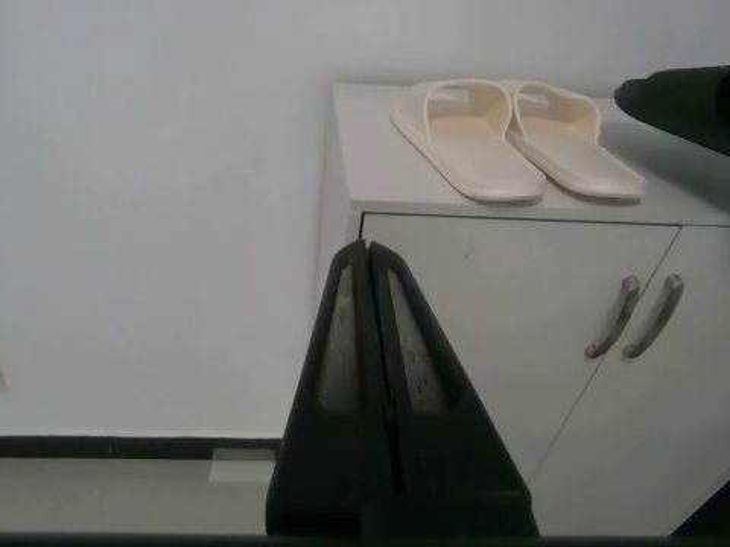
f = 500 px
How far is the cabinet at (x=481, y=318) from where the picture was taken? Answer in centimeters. 32.3
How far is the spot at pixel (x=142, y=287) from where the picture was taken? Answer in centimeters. 52.0
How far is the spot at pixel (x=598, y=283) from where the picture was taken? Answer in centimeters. 32.0
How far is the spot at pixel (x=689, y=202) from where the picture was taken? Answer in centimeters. 31.3
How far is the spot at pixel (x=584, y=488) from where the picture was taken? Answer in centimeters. 48.2
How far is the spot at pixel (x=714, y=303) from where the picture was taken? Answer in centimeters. 34.4
